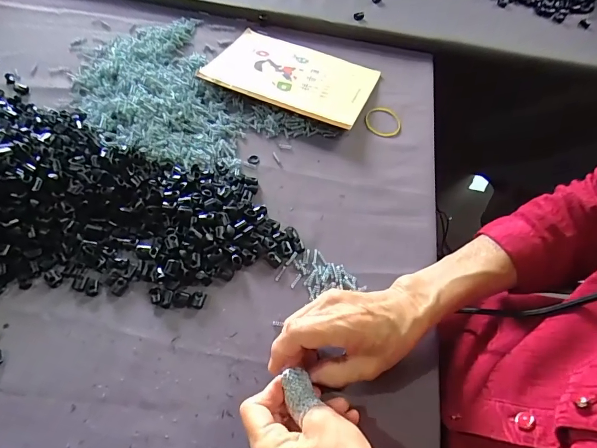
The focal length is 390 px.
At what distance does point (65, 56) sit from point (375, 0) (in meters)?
0.474

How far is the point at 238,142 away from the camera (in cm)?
46.3

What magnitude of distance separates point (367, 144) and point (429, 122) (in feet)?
0.312

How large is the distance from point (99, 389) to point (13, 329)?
0.096 meters

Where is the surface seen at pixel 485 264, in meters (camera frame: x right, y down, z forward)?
(0.157, 0.034, 0.324)

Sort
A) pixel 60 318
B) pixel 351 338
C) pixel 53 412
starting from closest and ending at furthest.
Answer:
pixel 351 338
pixel 53 412
pixel 60 318

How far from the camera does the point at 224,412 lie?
307mm

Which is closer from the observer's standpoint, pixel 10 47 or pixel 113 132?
pixel 113 132

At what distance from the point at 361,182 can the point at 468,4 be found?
0.424m

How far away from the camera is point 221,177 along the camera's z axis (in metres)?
0.426

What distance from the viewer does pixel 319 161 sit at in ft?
1.501

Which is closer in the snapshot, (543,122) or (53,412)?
(53,412)

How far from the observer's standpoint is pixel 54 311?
34.0 centimetres

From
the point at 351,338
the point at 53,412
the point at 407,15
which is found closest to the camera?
the point at 351,338

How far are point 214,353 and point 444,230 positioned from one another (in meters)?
0.861

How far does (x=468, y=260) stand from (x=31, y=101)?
1.726 ft

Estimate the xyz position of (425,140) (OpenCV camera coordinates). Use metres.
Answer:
(0.160, -0.106, 0.486)

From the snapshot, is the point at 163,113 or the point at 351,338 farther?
the point at 163,113

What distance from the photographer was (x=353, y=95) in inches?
20.04

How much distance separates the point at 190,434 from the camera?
29.6cm

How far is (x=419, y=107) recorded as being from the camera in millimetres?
522

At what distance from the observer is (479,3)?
0.641 m

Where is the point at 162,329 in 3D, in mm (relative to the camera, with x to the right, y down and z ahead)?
(-119, 93, 339)
